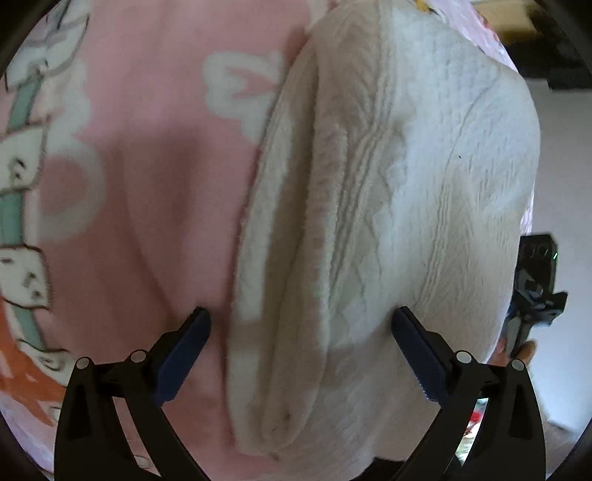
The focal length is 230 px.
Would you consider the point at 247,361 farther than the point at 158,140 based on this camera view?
Yes

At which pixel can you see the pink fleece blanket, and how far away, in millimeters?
[148,184], 91 millimeters

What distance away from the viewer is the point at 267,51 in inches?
3.87

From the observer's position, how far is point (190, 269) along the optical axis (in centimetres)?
10.9

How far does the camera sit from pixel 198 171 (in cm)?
10.1

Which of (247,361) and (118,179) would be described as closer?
(118,179)

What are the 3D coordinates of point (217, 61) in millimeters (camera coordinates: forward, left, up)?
(89, 45, 102)

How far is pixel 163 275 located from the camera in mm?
104

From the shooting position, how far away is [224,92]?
9.6cm

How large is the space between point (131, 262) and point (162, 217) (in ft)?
0.098

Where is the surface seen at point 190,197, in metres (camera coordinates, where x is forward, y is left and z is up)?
(0.102, 0.054, 0.024)

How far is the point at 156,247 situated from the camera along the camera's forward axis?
100 mm

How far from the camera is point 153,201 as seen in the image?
9.5 centimetres

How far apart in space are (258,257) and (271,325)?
3.9 cm

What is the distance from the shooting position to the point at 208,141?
0.327 ft

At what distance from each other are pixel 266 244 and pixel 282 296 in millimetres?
29

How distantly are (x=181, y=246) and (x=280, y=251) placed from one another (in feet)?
0.170
